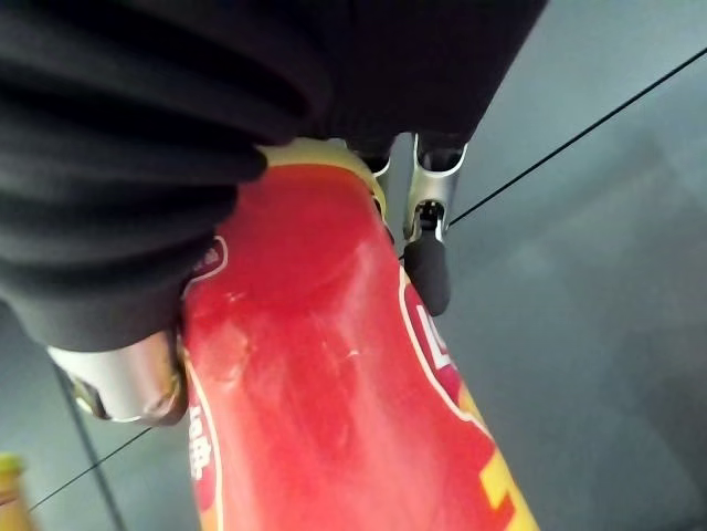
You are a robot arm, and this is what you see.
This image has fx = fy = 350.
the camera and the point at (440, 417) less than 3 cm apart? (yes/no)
no
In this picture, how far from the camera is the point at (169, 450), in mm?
374 mm
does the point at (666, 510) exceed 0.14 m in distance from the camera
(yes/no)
yes
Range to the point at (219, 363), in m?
0.082 m
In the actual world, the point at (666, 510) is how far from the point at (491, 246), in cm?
19.7 cm
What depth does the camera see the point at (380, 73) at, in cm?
7.0 cm
